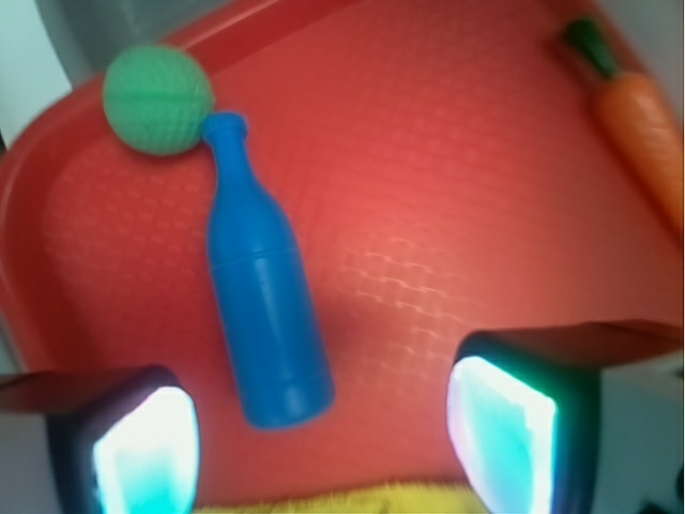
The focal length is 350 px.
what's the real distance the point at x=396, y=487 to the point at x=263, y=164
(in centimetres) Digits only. 13.8
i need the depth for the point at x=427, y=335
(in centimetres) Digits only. 14.2
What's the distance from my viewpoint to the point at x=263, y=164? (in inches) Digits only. 5.8
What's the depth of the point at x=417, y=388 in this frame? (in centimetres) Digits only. 13.9
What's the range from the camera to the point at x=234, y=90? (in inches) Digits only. 6.0
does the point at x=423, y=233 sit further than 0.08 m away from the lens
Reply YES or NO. YES
